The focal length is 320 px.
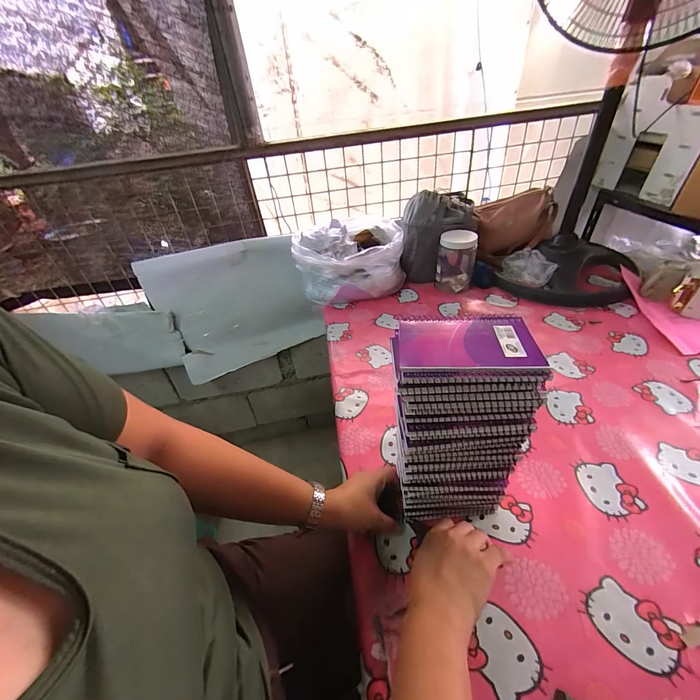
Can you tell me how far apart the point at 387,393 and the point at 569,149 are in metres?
1.00

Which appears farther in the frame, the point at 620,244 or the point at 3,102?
the point at 620,244

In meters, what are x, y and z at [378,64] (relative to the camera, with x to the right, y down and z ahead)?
(0.131, -1.323, 1.475)

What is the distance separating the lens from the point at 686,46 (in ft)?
2.67

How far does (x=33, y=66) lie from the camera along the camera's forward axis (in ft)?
2.41

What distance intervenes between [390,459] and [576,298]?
0.67 meters

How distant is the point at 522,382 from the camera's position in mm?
288

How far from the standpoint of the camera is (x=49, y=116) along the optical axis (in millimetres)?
764

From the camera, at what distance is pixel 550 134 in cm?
97.4

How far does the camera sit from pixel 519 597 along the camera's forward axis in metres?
0.38

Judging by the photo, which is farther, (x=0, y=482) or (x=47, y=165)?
(x=47, y=165)

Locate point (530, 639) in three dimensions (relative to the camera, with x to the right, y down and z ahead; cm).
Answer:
(20.1, 32.2, 35.4)

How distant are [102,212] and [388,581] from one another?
3.608 ft

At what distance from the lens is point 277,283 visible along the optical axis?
105.6 cm

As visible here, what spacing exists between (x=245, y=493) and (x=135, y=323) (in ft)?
2.89

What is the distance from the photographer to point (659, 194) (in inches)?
34.30

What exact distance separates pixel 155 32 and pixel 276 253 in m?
0.65

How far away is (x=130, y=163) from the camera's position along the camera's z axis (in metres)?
0.84

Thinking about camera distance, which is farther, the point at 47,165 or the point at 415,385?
the point at 47,165

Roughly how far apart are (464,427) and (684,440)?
466mm

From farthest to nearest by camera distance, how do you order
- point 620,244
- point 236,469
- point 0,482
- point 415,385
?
point 620,244 → point 236,469 → point 415,385 → point 0,482

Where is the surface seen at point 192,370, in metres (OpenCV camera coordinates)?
(-0.548, 0.071, 1.107)

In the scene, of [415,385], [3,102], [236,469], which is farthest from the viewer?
[3,102]
